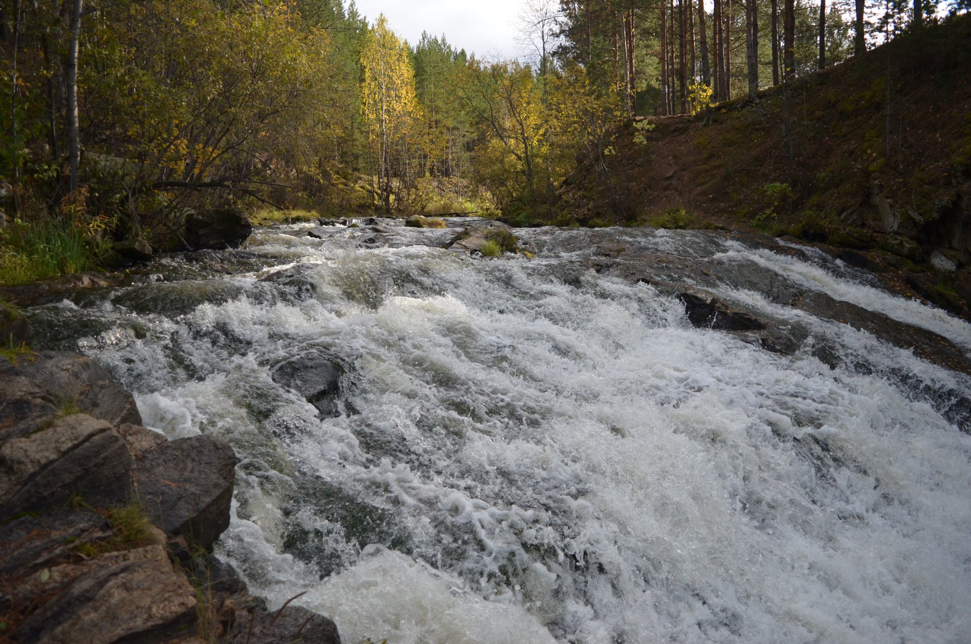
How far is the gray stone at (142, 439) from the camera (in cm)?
365.2
